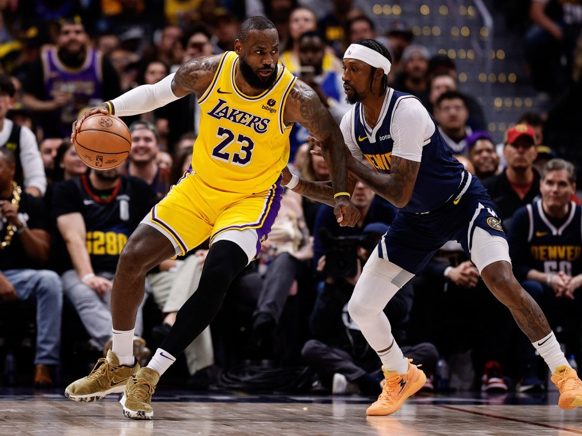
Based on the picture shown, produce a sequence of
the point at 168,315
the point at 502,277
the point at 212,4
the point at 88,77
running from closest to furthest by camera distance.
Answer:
1. the point at 502,277
2. the point at 168,315
3. the point at 88,77
4. the point at 212,4

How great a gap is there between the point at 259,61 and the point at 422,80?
35.2 ft

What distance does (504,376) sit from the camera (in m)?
15.4

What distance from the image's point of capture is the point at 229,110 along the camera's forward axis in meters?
10.4

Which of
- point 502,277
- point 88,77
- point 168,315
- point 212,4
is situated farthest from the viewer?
point 212,4

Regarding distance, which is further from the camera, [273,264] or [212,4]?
[212,4]

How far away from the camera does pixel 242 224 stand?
403 inches

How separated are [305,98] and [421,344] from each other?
4185 mm

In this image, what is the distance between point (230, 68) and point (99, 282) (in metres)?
4.23

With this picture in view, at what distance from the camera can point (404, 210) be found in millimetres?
11144

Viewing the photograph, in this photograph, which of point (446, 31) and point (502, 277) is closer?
point (502, 277)

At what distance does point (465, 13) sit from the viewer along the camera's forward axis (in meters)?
24.9

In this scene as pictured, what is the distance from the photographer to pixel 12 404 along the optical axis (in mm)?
10831

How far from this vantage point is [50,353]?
45.7ft

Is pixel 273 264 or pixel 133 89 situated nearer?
pixel 133 89

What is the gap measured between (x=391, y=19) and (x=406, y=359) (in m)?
13.9

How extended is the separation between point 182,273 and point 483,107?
32.9 feet

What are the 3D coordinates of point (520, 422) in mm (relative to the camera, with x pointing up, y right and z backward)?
(-1159, 1294, -10218)

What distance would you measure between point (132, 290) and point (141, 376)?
0.64 m

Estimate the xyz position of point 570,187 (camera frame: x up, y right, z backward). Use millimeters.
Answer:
(248, 2284, -14767)

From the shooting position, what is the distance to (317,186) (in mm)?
11109

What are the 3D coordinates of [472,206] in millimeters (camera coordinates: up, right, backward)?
(71, 1087, -10860)

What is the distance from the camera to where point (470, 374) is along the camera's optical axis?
15108 millimetres
